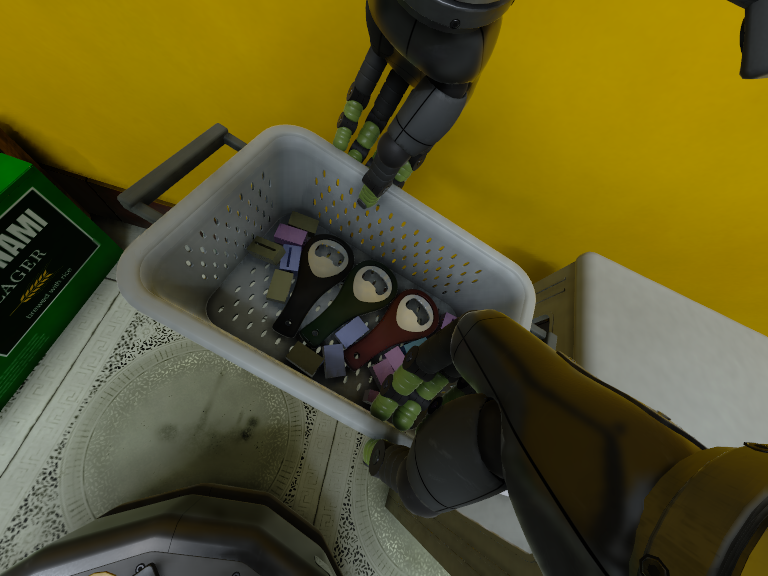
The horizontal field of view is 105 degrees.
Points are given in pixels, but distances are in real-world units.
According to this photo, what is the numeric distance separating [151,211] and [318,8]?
0.758 ft

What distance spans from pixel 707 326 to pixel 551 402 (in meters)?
0.41

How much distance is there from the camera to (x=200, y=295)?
0.22 metres

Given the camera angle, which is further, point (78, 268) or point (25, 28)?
point (78, 268)

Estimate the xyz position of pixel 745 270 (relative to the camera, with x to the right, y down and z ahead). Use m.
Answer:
(0.548, -0.027, 0.444)

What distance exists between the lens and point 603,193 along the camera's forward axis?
36.9 centimetres

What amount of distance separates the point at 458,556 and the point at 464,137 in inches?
18.86

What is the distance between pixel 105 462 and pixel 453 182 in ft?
2.38

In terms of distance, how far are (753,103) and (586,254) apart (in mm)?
174

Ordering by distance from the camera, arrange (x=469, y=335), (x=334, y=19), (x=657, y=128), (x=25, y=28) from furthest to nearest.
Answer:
(x=25, y=28)
(x=657, y=128)
(x=334, y=19)
(x=469, y=335)

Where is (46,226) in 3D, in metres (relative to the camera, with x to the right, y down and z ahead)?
(-0.527, -0.096, 0.457)

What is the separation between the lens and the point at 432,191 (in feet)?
1.37

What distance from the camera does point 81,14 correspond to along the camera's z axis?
296 millimetres

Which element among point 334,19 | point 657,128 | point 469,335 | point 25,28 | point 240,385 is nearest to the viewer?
point 469,335

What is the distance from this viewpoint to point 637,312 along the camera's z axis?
310mm

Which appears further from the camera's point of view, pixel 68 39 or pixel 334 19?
pixel 68 39

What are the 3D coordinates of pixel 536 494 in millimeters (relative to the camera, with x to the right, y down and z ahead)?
(33, 45, 64)

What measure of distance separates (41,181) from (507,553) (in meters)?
0.76

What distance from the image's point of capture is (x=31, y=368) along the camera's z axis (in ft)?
1.69

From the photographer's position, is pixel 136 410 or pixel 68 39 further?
pixel 136 410

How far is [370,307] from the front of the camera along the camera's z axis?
0.892ft

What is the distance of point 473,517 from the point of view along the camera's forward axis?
510 mm

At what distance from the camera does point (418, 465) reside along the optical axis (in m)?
0.10
